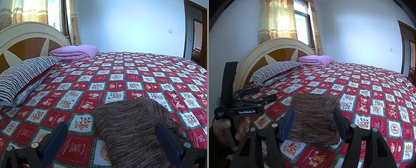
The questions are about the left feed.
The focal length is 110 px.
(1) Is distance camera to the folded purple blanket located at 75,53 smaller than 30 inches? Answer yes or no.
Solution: No
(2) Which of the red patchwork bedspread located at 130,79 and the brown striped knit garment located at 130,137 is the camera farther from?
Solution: red patchwork bedspread
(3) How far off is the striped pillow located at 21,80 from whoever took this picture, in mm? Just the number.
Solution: 420
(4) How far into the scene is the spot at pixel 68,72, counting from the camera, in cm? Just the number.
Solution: 76.9
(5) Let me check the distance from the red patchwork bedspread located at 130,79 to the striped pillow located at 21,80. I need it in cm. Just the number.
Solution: 61.1
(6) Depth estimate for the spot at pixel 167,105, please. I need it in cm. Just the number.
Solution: 36.4
